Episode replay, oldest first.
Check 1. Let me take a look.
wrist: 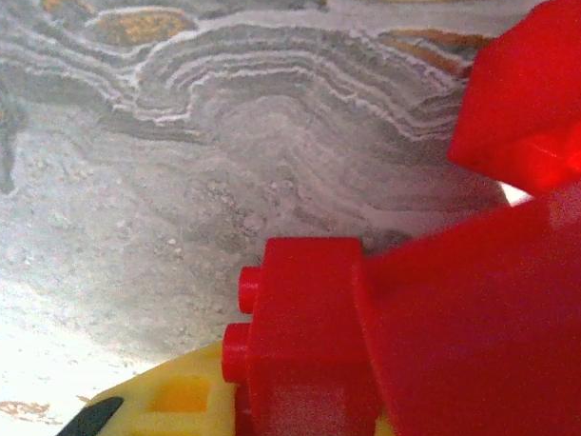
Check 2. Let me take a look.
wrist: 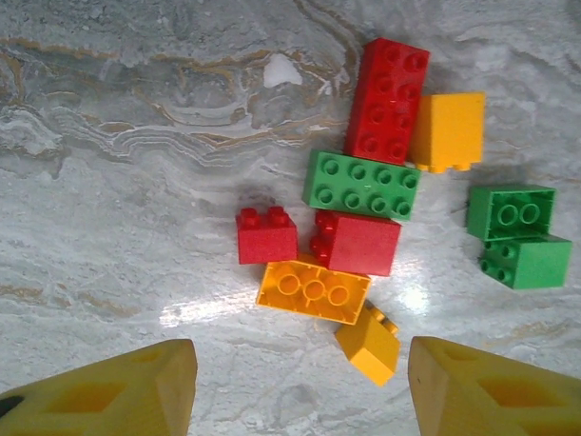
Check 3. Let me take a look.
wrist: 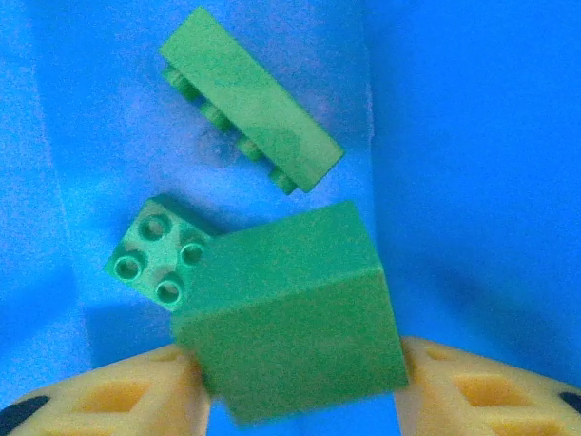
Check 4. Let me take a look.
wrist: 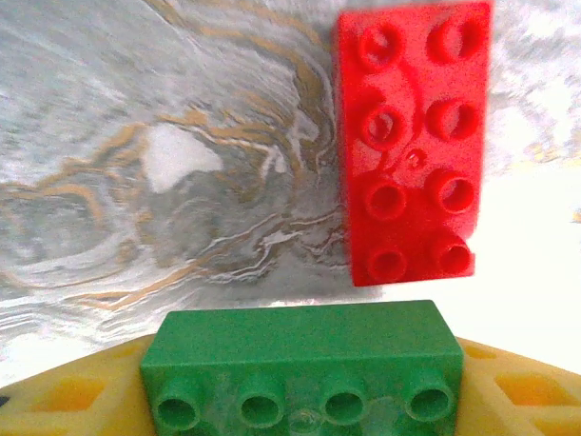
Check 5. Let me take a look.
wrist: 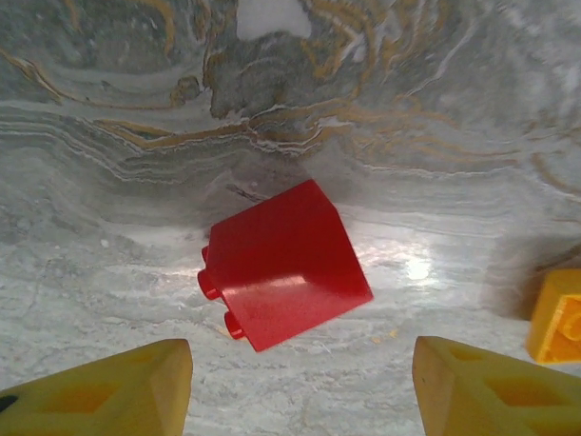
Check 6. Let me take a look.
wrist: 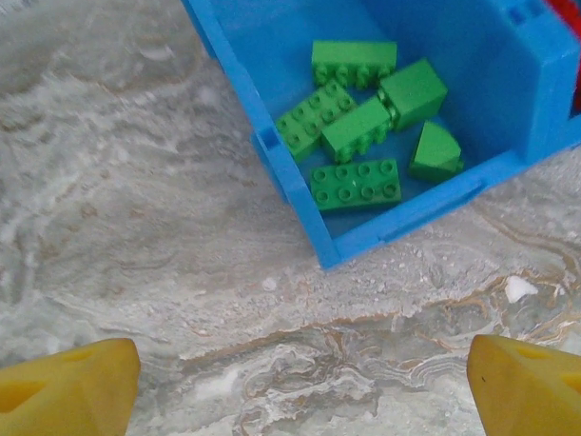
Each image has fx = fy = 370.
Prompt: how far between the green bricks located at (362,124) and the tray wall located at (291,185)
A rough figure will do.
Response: about 4 inches

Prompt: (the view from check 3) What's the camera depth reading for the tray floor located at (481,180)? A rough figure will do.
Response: about 3 inches

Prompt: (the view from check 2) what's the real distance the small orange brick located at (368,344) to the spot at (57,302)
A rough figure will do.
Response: about 7 inches

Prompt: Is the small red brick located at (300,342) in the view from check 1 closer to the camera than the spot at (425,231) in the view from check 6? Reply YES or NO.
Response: YES

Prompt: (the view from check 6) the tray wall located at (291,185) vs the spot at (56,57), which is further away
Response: the spot at (56,57)

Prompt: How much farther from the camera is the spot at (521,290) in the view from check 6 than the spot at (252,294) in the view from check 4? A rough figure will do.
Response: 6 inches

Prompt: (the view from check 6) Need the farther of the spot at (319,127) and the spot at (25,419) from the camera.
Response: the spot at (319,127)

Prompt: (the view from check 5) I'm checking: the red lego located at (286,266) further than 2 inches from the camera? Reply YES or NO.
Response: YES

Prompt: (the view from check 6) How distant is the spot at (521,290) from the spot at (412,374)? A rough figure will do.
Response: about 4 inches

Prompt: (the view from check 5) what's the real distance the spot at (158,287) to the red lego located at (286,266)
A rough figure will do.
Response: about 2 inches

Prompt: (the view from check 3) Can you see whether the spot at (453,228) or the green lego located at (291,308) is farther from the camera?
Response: the spot at (453,228)

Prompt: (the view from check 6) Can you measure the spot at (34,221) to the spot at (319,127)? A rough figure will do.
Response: about 10 inches

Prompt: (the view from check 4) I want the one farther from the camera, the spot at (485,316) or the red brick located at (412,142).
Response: the spot at (485,316)

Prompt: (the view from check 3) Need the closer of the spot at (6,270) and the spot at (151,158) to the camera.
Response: the spot at (6,270)

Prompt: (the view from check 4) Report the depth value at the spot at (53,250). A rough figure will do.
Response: about 4 inches

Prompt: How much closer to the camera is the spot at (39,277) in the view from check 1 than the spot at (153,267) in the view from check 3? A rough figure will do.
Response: 2 inches

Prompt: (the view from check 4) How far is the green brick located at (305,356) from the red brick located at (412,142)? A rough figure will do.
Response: about 2 inches

